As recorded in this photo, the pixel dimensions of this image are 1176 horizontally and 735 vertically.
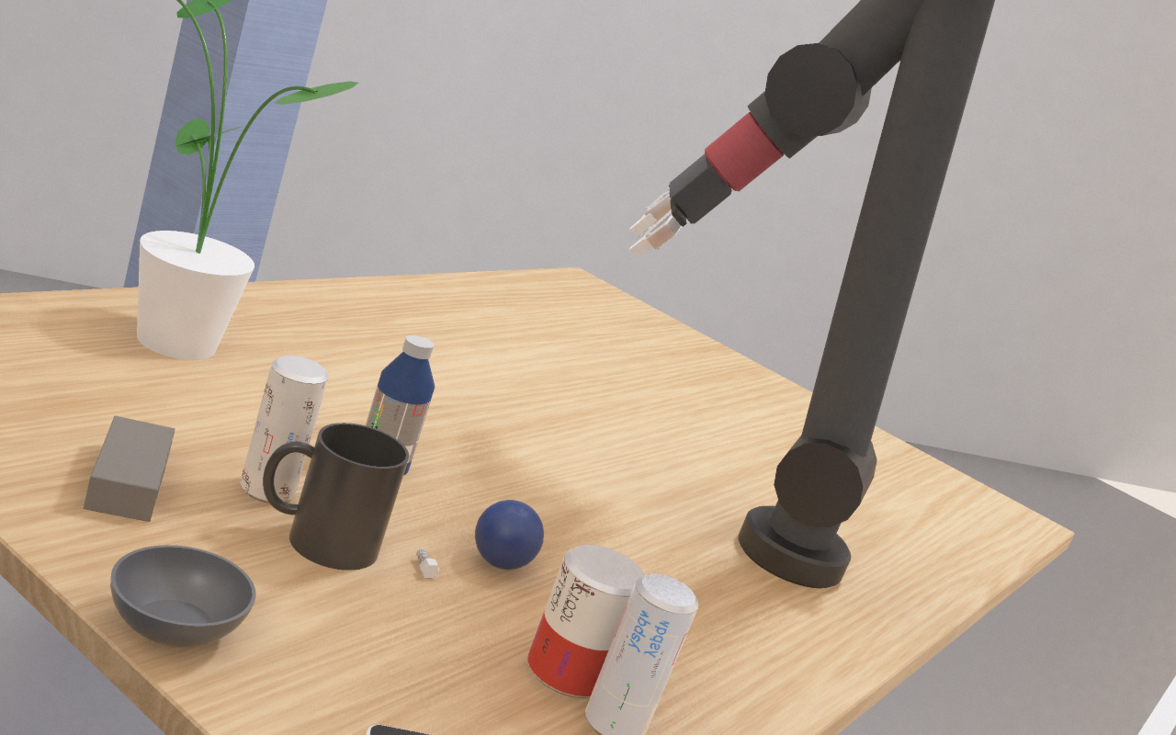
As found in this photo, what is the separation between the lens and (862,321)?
1342mm

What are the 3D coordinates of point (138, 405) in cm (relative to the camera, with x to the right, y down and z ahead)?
(-45.7, 3.9, 128.7)

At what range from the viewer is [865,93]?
135.2 centimetres

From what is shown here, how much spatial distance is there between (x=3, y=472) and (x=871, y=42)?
3.038ft

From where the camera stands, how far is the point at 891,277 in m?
1.326

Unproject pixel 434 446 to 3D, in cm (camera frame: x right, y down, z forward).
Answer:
(-17.4, 9.0, 142.8)

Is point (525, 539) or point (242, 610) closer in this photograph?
point (242, 610)

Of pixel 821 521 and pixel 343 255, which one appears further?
pixel 343 255

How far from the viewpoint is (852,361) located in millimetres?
1355

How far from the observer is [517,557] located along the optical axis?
1195 mm

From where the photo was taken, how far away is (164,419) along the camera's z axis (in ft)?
4.196

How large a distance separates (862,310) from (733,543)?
1.020ft

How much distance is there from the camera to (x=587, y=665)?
104.9 cm

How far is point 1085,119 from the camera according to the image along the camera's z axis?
14.291 ft

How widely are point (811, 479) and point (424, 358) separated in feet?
1.442

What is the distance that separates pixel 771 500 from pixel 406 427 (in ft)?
1.740

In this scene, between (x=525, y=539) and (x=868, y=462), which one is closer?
(x=525, y=539)
